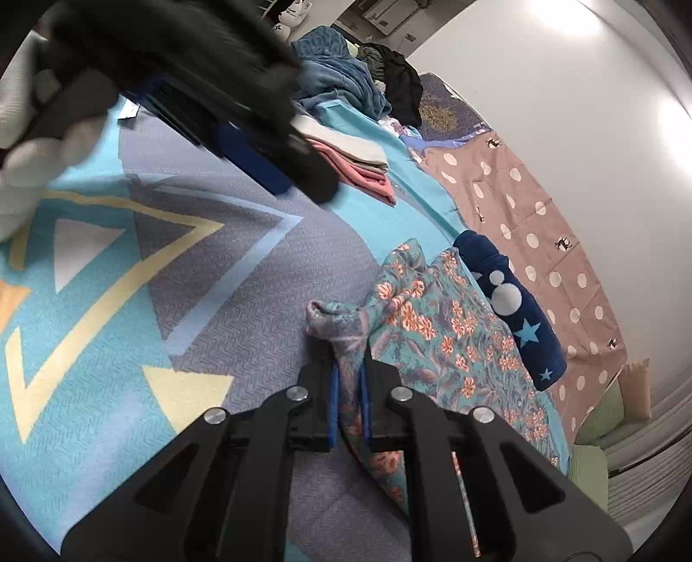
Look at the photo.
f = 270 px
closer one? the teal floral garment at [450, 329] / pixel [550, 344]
The teal floral garment at [450, 329]
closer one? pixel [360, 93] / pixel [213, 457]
Pixel [213, 457]
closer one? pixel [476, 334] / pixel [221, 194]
Pixel [221, 194]
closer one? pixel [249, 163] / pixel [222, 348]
Pixel [222, 348]
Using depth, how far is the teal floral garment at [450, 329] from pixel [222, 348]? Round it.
15 centimetres
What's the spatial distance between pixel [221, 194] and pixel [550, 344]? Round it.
54 centimetres
